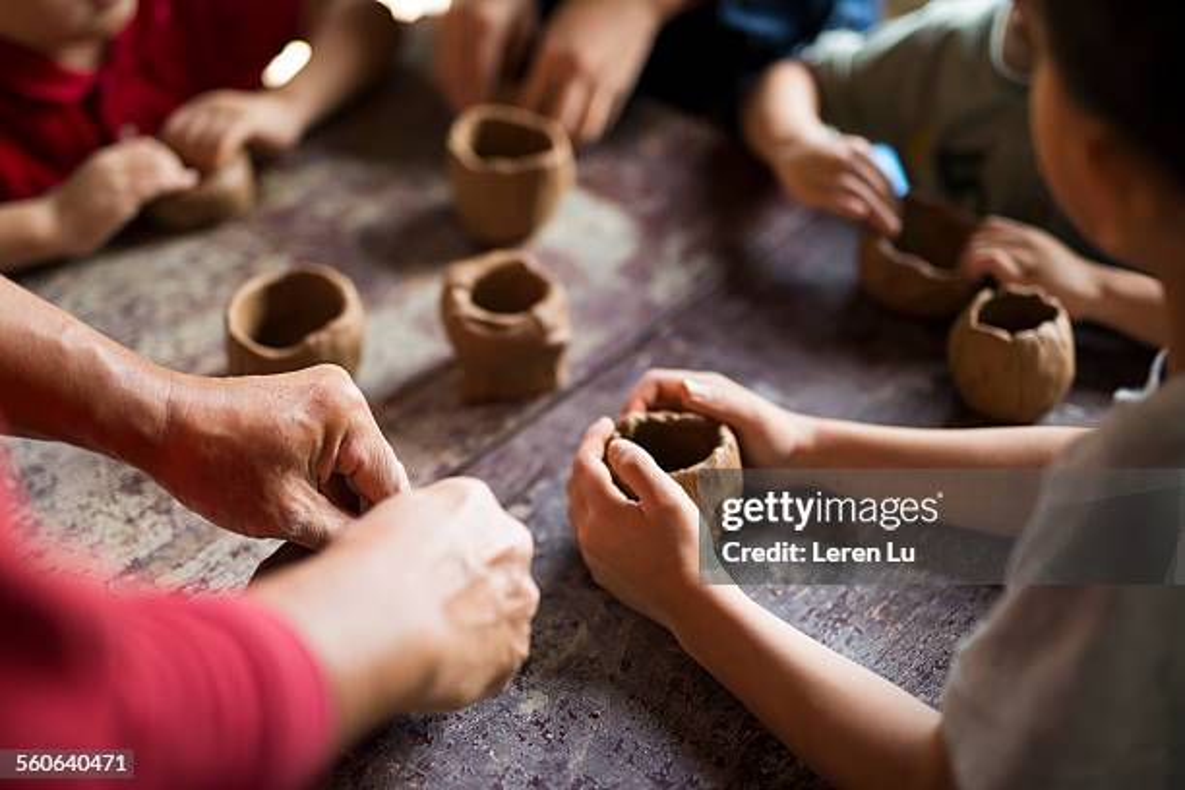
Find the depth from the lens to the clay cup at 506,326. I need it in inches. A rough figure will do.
36 inches
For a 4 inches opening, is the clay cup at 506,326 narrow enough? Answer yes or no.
yes
